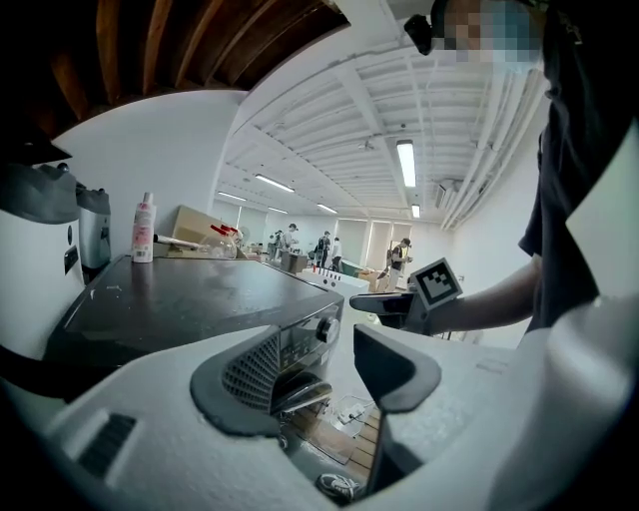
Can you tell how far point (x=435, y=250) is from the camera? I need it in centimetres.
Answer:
Relative to the camera, point (x=435, y=250) sits at a depth of 416.6 centimetres.
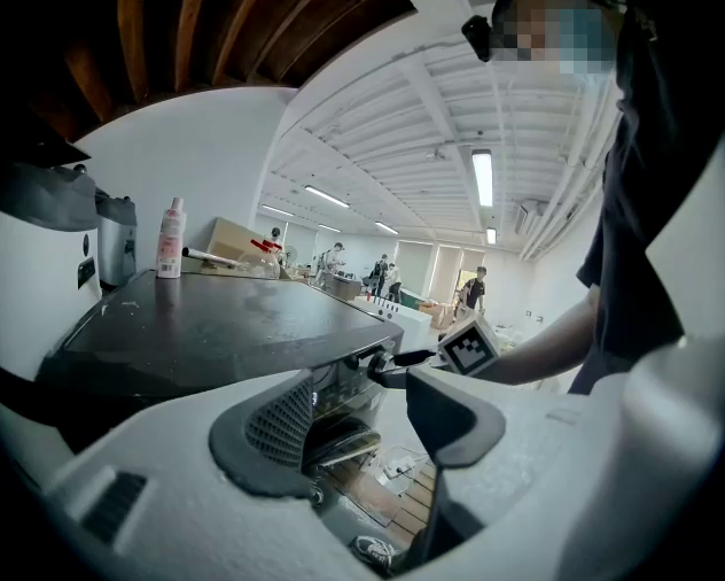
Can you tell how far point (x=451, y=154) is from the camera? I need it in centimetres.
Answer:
Relative to the camera, point (x=451, y=154) sits at a depth of 153.1 centimetres.
